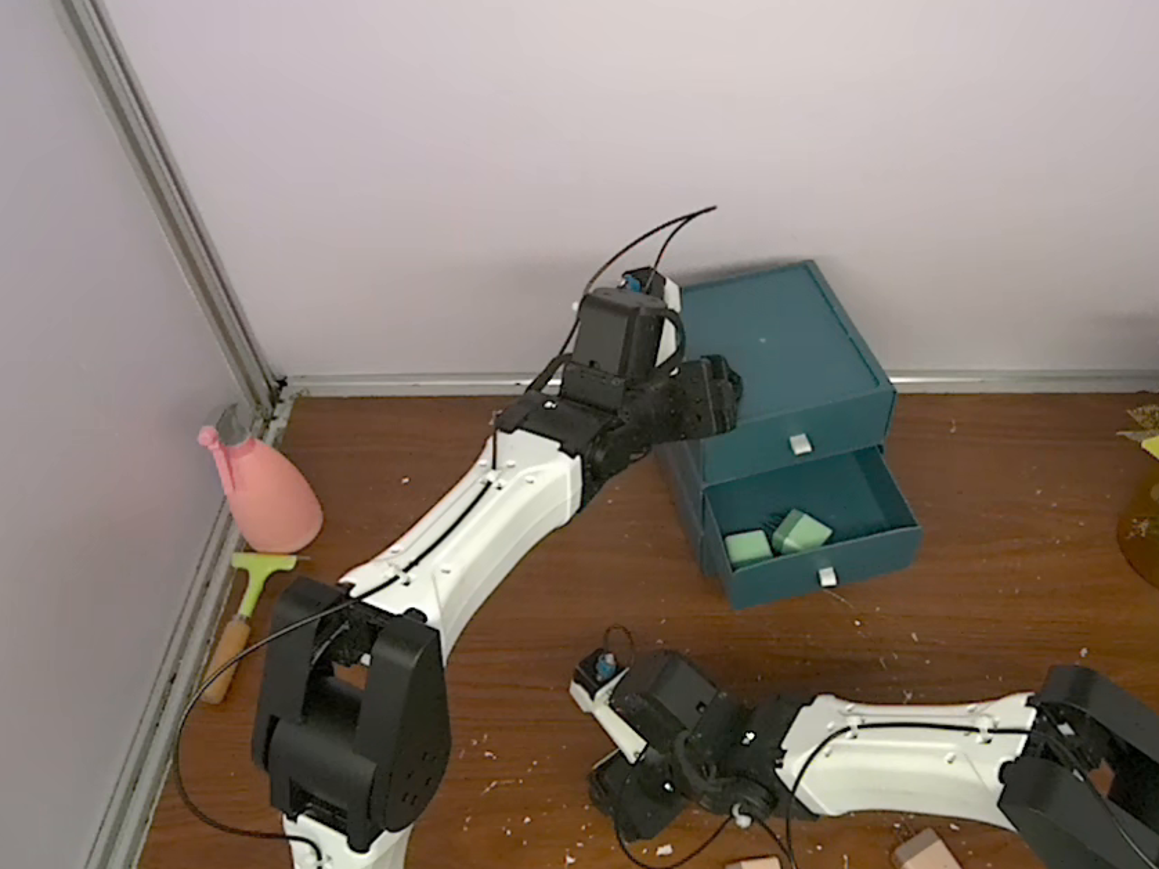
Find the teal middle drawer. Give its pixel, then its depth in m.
(876, 540), 0.901 m
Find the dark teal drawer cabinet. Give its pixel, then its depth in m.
(801, 486), 0.918 m
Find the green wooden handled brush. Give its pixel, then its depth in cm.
(252, 562), 108.1 cm
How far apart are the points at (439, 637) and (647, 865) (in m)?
0.288
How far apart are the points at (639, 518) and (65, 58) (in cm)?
69.3
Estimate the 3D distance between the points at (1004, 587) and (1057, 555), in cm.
7.3
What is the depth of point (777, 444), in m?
0.927
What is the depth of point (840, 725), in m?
0.634
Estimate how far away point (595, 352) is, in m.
0.727
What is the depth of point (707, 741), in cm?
70.9
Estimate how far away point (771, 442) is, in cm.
92.6
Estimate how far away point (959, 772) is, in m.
0.542
